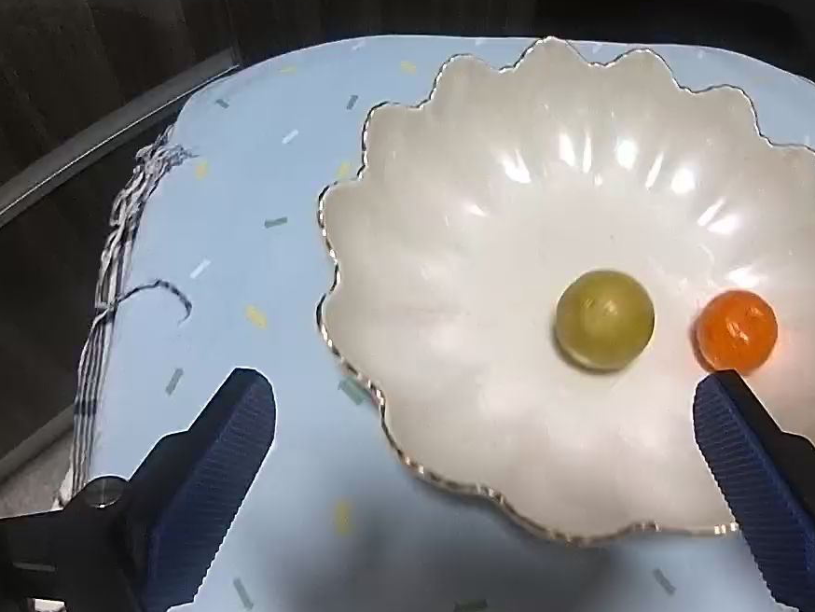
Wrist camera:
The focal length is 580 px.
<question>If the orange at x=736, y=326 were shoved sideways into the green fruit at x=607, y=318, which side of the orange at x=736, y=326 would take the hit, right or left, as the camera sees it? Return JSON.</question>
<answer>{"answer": "left"}</answer>
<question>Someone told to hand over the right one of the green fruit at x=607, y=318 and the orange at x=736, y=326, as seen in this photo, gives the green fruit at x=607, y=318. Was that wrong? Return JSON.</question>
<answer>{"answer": "yes"}</answer>
